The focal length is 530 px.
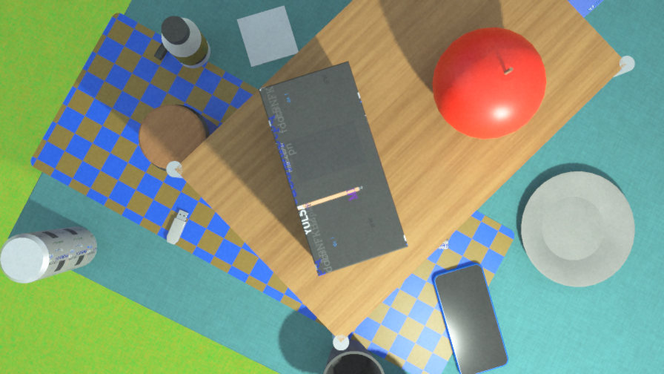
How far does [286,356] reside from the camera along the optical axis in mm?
706

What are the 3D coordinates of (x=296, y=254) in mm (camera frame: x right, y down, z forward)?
(-28, 53, 424)

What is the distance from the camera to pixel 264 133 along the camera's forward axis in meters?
0.42

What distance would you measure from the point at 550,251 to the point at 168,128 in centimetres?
51.2

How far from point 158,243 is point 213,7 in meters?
0.32

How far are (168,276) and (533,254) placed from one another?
0.48 m

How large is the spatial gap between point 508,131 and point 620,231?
43.1 cm

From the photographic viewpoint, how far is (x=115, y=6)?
1.56 m

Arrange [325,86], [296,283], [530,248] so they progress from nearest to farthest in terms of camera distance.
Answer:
[325,86]
[296,283]
[530,248]

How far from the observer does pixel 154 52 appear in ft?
2.31

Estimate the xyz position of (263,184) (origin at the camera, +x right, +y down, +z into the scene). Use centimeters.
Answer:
(-5.5, -0.2, 42.4)

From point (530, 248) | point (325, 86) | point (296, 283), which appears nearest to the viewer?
point (325, 86)

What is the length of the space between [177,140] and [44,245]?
0.18 meters

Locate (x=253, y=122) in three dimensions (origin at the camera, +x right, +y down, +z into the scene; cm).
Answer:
(-6.3, -5.1, 42.5)

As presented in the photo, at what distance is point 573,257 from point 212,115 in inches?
20.45

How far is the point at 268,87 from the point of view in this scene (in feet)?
1.16

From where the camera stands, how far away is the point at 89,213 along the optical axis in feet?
2.30

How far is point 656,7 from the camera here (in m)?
0.73

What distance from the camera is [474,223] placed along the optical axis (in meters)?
0.72

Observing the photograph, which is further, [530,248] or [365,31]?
[530,248]

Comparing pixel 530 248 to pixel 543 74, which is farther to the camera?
pixel 530 248

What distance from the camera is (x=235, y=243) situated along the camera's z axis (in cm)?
70.5

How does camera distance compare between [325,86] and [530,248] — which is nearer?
[325,86]
